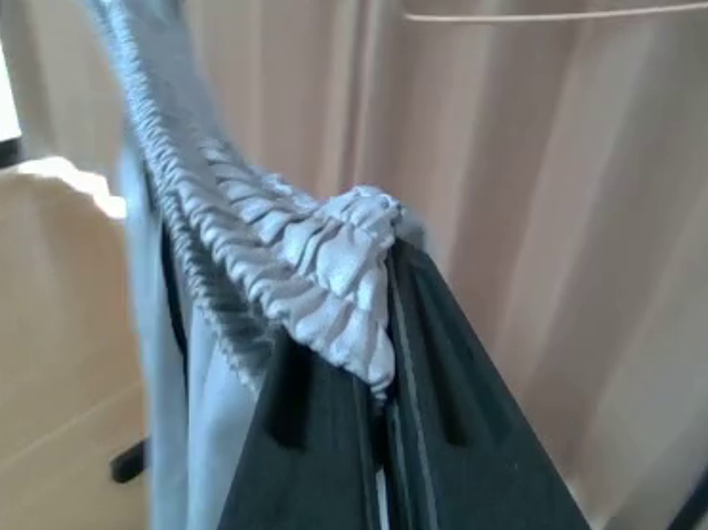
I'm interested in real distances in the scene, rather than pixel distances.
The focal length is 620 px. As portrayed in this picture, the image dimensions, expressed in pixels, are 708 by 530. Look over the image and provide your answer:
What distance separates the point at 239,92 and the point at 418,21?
362 millimetres

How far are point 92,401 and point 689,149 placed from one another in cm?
107.6

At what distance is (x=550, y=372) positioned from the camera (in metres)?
0.986

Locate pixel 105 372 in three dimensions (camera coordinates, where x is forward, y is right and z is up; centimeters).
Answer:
(123.0, -50.8, -22.0)

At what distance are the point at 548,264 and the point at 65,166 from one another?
118.0 centimetres

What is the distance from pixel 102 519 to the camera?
988mm

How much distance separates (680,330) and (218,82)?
80.9cm

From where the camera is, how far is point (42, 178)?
1.582 metres

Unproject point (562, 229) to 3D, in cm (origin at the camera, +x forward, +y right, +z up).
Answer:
(87.0, 28.3, 4.8)

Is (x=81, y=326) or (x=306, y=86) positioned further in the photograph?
(x=81, y=326)

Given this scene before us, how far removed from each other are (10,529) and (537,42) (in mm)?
1097

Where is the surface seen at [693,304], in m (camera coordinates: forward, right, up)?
(0.818, 0.435, -0.051)

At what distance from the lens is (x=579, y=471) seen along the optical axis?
104.1cm

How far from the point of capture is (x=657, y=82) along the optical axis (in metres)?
0.726

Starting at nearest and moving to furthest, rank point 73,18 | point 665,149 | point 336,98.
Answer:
point 665,149
point 336,98
point 73,18

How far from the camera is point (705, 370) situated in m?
0.853

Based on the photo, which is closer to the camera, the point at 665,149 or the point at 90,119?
the point at 665,149

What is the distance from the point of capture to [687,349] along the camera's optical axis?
2.793ft

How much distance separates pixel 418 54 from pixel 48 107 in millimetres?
979

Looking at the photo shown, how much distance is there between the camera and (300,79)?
38.29 inches

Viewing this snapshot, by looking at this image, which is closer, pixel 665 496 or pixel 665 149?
pixel 665 149

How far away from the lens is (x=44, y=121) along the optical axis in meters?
1.452

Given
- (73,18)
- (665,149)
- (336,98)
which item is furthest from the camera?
(73,18)
